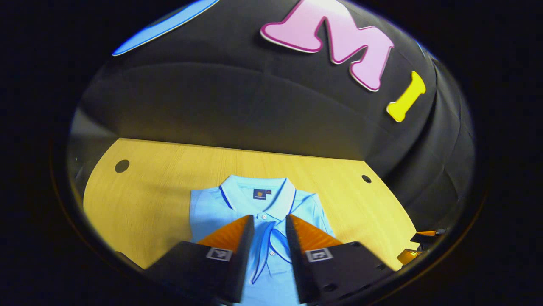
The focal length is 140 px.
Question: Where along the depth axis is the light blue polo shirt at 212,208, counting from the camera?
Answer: It's roughly 21.1 centimetres from the lens.

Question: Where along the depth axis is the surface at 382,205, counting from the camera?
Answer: It's roughly 32.1 centimetres from the lens.

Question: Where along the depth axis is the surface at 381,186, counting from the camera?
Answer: It's roughly 42.2 centimetres from the lens.

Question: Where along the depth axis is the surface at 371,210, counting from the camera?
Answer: It's roughly 29.7 centimetres from the lens.

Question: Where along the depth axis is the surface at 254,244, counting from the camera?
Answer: It's roughly 17.4 centimetres from the lens.

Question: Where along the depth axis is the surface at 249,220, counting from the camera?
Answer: It's roughly 13.7 centimetres from the lens.

